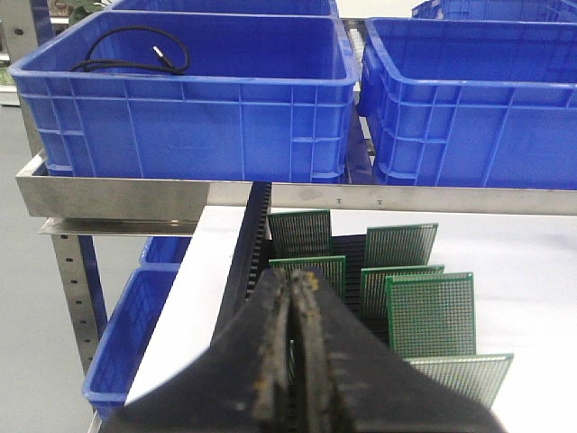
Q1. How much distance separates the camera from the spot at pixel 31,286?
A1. 61.9in

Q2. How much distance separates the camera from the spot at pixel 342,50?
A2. 24.9in

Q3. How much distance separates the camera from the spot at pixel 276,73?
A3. 32.5in

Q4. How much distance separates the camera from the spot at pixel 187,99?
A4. 21.2in

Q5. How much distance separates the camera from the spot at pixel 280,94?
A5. 21.0in

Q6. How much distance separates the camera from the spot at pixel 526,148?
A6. 22.8in

